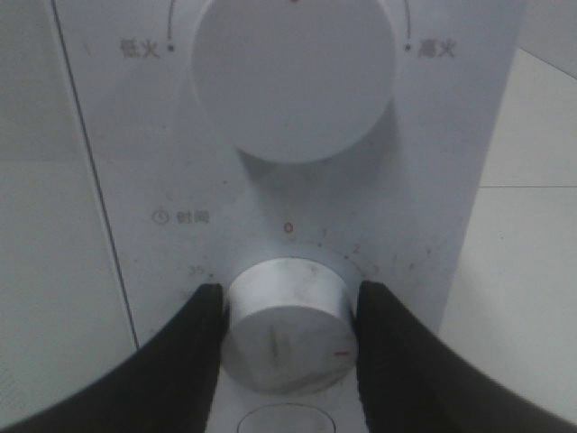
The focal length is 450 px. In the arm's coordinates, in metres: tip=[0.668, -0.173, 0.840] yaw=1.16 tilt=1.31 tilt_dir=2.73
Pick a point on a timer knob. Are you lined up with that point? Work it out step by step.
Timer knob: at (288, 329)
Spot straight below the gripper: (288, 316)
Gap right in the picture ~ 0.000 m
Gap up in the picture ~ -0.008 m
Picture right, in the arm's axes = (cos(yaw), sin(yaw)) = (cos(1.16), sin(1.16)) = (0.399, 0.917)
Picture up, in the arm's axes = (-sin(yaw), cos(yaw)) = (-0.917, 0.399)
Move = gap right * picture right + gap up * picture up = 0.000 * (0.399, 0.917) + (-0.008) * (-0.917, 0.399) = (0.007, -0.003) m
Goal = tip + move = (0.668, -0.173) + (0.007, -0.003) = (0.675, -0.176) m
Distance to move = sqrt(0.007**2 + (-0.003)**2) = 0.008 m
Lined up (within 0.02 m)? 0.008 < 0.02, so yes
